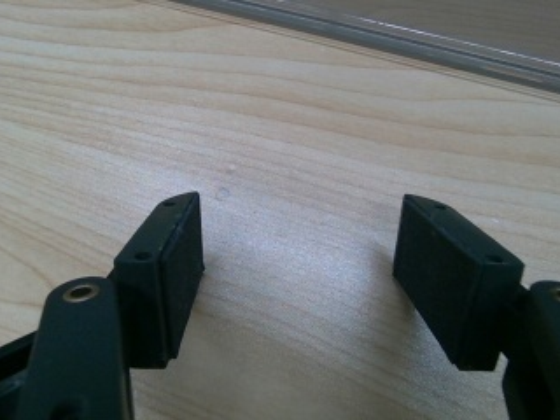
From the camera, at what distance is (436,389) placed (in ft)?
0.325

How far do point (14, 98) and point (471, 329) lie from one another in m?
0.164

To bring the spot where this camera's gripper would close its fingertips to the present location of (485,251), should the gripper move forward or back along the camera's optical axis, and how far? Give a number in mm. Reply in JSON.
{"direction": "back", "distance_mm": 41}

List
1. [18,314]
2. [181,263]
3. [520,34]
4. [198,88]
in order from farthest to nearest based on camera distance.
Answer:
[520,34]
[198,88]
[18,314]
[181,263]

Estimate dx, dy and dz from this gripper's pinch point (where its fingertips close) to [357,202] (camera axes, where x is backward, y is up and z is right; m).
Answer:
(-0.012, 0.009, 0.020)

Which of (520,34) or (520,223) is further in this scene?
(520,34)

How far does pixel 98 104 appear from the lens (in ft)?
0.457

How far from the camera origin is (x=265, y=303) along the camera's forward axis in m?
0.108

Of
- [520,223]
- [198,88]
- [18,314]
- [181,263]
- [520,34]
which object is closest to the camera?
[181,263]

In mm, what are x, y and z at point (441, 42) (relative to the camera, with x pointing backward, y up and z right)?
(-162, 71, 68)

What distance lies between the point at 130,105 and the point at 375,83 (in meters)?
0.094

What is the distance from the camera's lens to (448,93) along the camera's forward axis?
0.488ft

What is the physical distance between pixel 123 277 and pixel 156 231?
0.041 feet

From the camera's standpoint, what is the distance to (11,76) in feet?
0.474

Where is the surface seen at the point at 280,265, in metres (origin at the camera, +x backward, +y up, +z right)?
(-0.113, -0.016, 0.000)

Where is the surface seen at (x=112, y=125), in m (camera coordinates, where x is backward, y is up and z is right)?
(-0.135, 0.031, -0.060)

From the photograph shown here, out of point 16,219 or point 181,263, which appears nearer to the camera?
point 181,263

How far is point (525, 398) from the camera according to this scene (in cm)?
6.4

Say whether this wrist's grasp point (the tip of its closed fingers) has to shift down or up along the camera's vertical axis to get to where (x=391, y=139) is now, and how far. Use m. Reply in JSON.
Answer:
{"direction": "up", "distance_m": 0.032}

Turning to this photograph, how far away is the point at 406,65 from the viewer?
15.5 cm

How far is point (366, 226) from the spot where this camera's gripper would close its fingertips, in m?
0.023

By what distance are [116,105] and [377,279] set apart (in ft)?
0.362

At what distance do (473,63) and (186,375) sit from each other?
0.157m

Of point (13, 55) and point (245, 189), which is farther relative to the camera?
point (13, 55)

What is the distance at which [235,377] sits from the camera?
0.098m

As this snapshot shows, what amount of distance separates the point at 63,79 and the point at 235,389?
5.12 inches

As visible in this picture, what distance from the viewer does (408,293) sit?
3.77 inches
